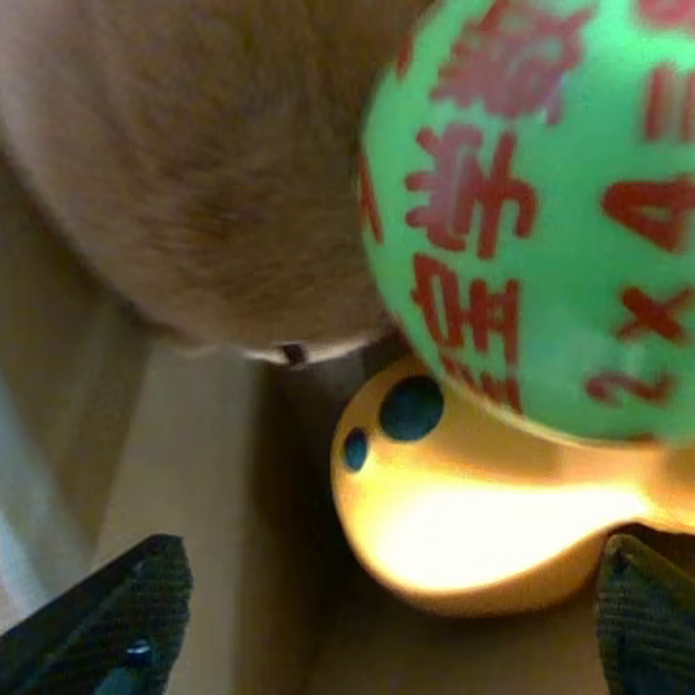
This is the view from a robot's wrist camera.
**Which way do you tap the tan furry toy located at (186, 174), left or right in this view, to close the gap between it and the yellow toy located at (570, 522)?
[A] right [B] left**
[A] right

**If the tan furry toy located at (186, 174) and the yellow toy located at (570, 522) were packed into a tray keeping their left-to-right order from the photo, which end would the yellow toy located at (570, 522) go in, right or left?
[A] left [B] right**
[B] right

